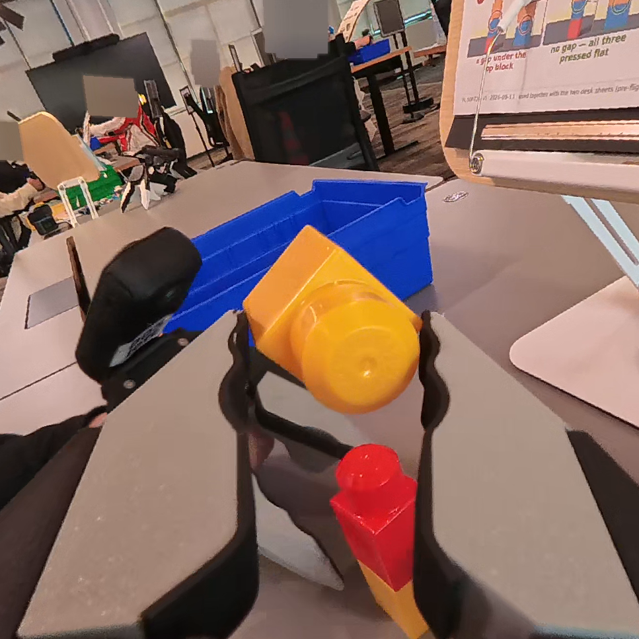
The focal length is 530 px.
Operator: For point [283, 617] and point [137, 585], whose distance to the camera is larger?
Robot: Point [283, 617], I'd say.
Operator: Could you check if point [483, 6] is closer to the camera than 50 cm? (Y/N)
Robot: Y
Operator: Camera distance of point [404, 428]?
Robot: I'd estimate 36.9 cm.
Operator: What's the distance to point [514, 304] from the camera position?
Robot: It's roughly 46.9 cm from the lens.
